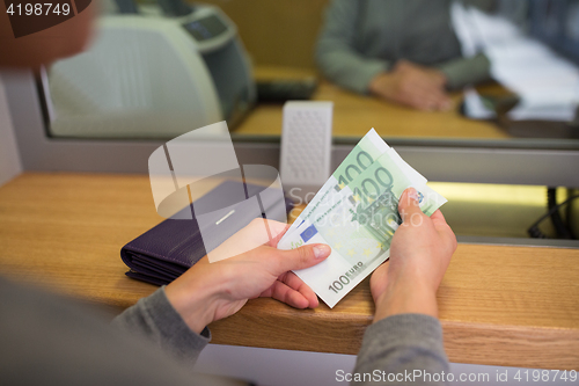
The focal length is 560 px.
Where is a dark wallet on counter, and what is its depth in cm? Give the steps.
Pixel: (187, 233)
Opposite edges: (126, 272), (278, 190)
Apparent size = sqrt((278 - 126)^2 + (272 - 190)^2) = 173 px
Real size: about 16.4 cm
Distance from the camera = focal length * real size / apparent size = 560 * 16.4 / 173 = 53.1 cm
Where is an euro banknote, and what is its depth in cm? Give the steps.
Pixel: (357, 220)
Opposite edges: (308, 283), (401, 160)
Apparent size = sqrt((401 - 308)^2 + (283 - 160)^2) = 154 px
Real size: about 14.5 cm
Distance from the camera = focal length * real size / apparent size = 560 * 14.5 / 154 = 52.7 cm
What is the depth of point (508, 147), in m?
0.697
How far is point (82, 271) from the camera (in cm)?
55.2
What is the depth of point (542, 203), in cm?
71.3
